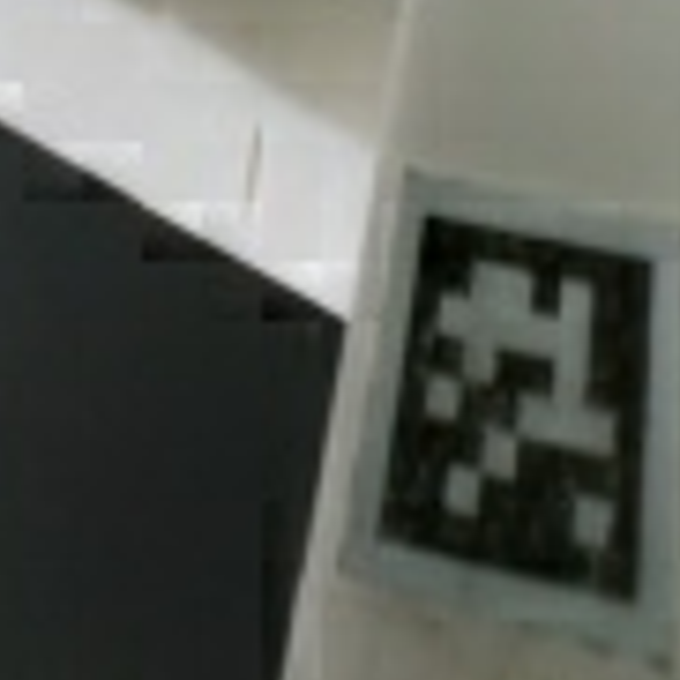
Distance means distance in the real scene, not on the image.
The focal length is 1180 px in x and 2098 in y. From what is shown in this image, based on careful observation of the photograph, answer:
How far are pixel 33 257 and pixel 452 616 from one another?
0.554 feet

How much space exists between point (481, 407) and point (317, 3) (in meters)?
0.094

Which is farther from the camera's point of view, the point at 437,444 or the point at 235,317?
the point at 235,317

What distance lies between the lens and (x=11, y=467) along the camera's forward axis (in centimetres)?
26.2

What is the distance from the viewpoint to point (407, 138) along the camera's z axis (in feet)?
0.309

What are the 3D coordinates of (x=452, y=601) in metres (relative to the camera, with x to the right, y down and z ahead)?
(0.008, 0.010, 0.080)

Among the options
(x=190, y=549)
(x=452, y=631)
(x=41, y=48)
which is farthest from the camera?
(x=190, y=549)

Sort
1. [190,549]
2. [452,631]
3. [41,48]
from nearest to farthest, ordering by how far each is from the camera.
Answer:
[452,631]
[41,48]
[190,549]

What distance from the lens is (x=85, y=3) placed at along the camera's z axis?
0.166m

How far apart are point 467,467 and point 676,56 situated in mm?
29

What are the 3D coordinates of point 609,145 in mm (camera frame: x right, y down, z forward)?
(21, -9, 93)

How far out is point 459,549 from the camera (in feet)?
0.267

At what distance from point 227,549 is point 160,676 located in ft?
0.122

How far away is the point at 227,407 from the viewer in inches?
9.42

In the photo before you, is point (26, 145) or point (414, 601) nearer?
point (414, 601)

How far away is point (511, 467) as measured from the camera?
0.083 m

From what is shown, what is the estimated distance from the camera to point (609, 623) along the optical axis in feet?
0.258

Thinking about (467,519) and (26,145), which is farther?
(26,145)

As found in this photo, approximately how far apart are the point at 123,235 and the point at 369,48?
0.071m

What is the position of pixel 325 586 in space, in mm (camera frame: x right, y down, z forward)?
(-1, 10, 81)

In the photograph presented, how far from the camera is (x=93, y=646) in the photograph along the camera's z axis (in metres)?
0.284

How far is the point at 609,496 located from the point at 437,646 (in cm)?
1.4

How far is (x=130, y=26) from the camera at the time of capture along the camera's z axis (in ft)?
0.544
